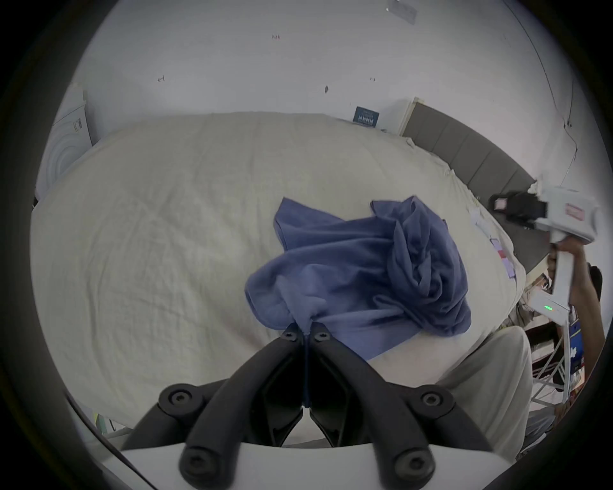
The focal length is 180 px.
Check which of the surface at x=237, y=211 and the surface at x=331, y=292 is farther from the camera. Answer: The surface at x=237, y=211.
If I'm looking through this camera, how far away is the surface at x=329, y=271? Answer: 22.0cm.
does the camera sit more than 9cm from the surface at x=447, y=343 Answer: Yes.
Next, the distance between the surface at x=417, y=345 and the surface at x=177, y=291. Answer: 31.8cm.
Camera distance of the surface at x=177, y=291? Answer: 17.7cm.
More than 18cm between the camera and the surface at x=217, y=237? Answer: Yes.
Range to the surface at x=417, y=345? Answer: 19.5cm.
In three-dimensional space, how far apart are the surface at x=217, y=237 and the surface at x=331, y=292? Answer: 17.2cm.
